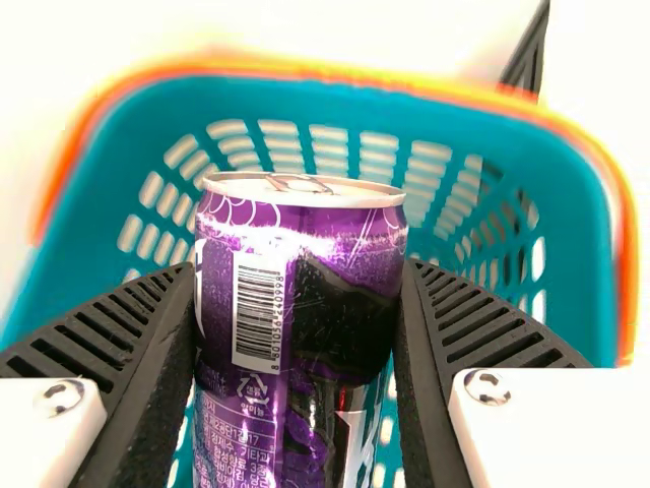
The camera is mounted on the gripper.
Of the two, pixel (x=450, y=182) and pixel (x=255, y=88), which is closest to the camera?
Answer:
pixel (x=255, y=88)
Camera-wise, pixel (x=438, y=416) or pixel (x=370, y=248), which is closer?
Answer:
pixel (x=438, y=416)
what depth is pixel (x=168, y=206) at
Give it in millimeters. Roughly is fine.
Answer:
263
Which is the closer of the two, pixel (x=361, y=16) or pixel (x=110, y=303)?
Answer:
pixel (x=110, y=303)
